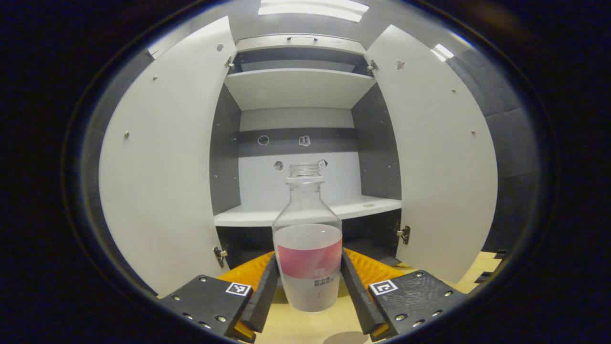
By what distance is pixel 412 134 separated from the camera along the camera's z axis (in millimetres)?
305

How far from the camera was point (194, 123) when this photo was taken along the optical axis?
239 mm

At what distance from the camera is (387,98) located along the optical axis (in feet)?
1.24

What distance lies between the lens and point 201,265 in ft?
0.61

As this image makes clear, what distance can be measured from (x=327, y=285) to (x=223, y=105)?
0.55m

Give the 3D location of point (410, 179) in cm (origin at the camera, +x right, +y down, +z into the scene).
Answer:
(27.0, 1.5, 33.0)

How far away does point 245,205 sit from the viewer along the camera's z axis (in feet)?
1.81

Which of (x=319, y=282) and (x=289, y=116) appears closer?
(x=319, y=282)

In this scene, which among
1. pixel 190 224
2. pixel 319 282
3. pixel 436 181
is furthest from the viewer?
pixel 436 181

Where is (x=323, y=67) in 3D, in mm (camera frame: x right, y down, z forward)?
(79, -537, 515)

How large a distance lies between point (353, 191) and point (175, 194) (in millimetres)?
631

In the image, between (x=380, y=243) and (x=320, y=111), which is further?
(x=320, y=111)

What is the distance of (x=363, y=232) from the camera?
22.08 inches

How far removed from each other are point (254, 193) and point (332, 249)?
52.1cm

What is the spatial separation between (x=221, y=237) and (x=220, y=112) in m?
0.40

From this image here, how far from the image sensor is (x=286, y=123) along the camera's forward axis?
0.62 m

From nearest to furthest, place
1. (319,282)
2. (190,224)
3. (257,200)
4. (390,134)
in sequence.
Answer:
(319,282), (190,224), (390,134), (257,200)

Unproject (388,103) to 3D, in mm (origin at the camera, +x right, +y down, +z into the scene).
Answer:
(259, -251, 379)

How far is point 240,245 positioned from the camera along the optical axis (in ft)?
1.42

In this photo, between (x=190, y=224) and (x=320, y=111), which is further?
(x=320, y=111)

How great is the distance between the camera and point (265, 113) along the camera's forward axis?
0.61m

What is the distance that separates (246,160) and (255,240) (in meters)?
0.36

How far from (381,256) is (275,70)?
733 mm
